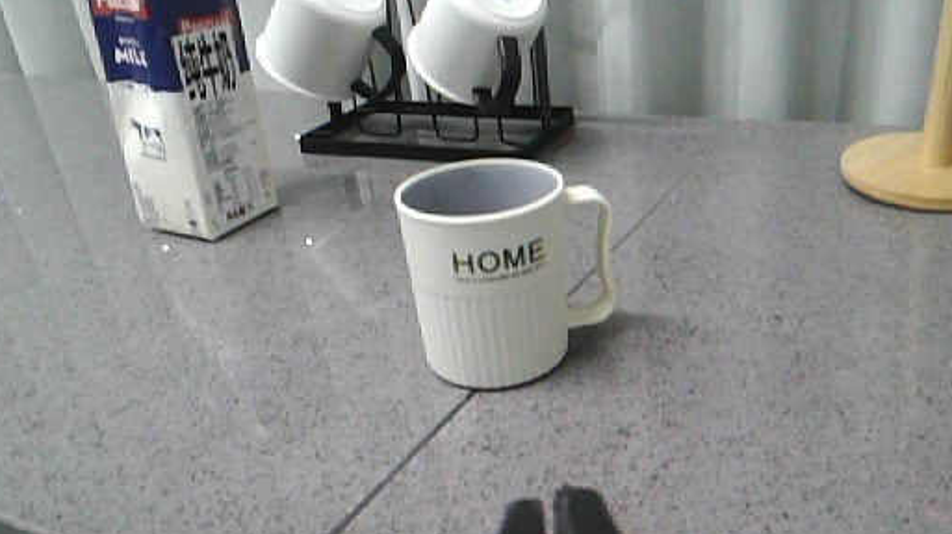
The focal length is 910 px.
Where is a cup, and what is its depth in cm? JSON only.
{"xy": [485, 230], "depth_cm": 41.3}
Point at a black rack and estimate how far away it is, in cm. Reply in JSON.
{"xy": [435, 128], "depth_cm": 80.7}
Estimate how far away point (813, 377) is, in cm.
45.1
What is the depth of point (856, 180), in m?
0.640
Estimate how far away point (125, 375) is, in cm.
51.1
